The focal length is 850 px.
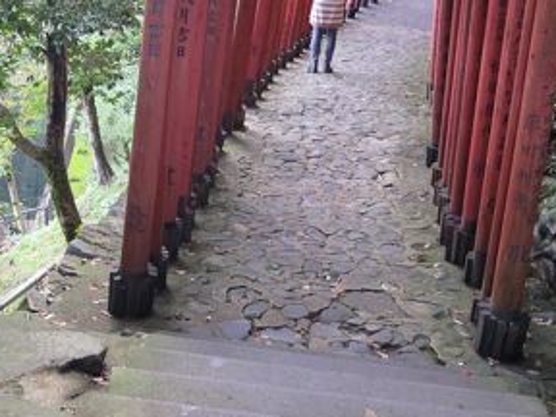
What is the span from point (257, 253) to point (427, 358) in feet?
5.84

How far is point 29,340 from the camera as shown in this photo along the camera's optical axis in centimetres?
395

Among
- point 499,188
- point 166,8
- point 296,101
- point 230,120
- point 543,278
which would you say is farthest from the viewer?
point 296,101

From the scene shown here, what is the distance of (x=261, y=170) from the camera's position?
8855 millimetres

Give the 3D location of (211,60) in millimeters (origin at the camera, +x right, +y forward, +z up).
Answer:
(-543, 6879, 1204)

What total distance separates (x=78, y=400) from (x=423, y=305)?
11.0 ft

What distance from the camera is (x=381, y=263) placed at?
7038 millimetres

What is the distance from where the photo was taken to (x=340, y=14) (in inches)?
475

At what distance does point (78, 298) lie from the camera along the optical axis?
5674mm

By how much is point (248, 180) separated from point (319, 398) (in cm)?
453

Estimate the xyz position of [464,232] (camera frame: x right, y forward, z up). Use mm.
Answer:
(1400, 6873, -175)

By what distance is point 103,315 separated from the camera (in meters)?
5.47

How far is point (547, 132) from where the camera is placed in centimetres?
503

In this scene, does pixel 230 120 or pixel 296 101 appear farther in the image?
pixel 296 101

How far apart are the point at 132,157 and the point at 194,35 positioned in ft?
3.27

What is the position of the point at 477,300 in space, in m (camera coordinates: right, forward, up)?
(1.28, 5.91, -0.59)

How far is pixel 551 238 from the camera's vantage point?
22.4 feet

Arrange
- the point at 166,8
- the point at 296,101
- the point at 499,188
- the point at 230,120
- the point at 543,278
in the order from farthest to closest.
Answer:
the point at 296,101 > the point at 230,120 > the point at 543,278 > the point at 499,188 > the point at 166,8

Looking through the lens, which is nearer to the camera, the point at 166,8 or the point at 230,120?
the point at 166,8

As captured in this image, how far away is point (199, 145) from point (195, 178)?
0.29 metres

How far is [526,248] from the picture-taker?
5230 millimetres

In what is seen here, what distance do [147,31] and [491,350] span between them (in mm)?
2868

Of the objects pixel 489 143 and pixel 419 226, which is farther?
pixel 419 226
